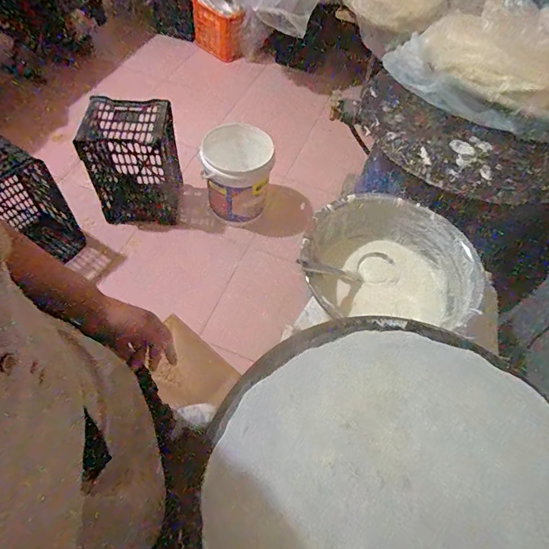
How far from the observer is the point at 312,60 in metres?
2.301

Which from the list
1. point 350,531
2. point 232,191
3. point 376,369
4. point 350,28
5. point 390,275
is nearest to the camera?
point 350,531

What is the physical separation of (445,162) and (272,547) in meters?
0.900

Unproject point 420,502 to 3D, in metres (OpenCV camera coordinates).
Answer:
(0.176, 0.275, 0.460)

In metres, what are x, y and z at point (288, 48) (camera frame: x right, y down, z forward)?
(0.088, -1.374, 2.317)

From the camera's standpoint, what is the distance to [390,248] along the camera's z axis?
40.54 inches

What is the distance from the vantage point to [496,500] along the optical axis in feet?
1.550

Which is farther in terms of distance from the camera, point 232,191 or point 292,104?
point 292,104

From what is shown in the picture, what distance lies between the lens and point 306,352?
0.567 metres

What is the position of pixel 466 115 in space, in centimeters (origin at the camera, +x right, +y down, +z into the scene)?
(53.1, -44.0, 105.5)

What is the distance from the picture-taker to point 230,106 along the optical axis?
8.490ft

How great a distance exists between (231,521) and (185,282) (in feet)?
4.513

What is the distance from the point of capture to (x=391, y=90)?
1.120 m

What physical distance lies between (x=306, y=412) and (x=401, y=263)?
0.609 meters

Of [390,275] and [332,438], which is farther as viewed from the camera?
[390,275]

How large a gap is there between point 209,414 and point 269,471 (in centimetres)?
81.6

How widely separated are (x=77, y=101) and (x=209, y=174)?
1201mm

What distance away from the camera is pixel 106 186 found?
5.233ft

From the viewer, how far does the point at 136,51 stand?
2.357 meters

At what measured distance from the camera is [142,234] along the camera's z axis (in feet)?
5.681

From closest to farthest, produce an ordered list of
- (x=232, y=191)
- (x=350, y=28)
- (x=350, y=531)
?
(x=350, y=531)
(x=232, y=191)
(x=350, y=28)

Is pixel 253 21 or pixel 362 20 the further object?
pixel 253 21

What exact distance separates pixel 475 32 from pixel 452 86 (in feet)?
0.661
